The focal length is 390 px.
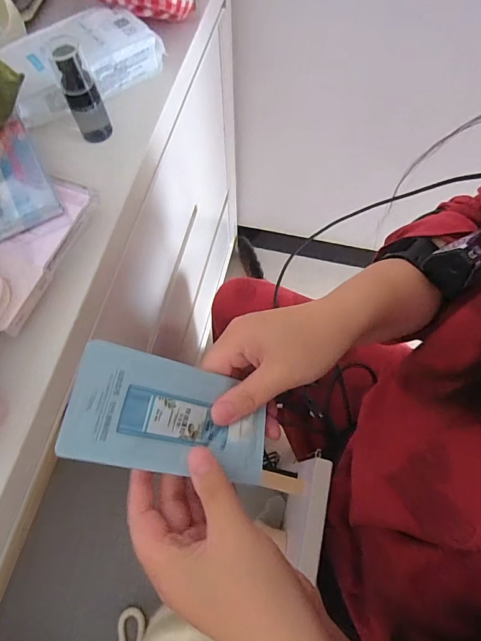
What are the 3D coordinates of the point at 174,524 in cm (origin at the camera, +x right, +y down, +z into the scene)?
(-4.3, 12.9, 24.6)

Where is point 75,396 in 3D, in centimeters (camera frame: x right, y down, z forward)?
(-9.8, 4.4, 22.5)

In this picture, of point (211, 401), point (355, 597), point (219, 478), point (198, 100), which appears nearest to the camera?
point (219, 478)

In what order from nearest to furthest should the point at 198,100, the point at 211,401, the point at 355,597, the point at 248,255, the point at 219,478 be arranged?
1. the point at 219,478
2. the point at 211,401
3. the point at 355,597
4. the point at 198,100
5. the point at 248,255

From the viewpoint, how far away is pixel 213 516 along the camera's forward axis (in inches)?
8.99

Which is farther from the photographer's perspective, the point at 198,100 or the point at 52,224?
the point at 198,100

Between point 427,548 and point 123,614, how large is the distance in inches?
12.85

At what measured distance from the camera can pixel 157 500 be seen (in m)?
0.25

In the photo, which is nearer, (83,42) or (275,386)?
(275,386)

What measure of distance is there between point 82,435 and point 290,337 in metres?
0.15

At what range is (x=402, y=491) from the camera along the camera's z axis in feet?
1.04

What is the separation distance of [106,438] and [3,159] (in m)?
0.30

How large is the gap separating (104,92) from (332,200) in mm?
730

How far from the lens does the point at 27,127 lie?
39.3 centimetres

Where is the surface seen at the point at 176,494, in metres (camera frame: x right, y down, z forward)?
(-0.044, 0.116, 0.259)

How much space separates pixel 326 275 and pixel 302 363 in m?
0.90

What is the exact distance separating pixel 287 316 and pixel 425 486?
174mm

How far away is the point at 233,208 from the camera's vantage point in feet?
3.25

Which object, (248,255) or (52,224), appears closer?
(52,224)

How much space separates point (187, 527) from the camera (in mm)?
248

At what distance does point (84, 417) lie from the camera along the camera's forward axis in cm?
22.4

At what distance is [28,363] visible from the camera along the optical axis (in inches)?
12.95

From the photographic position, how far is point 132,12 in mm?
433
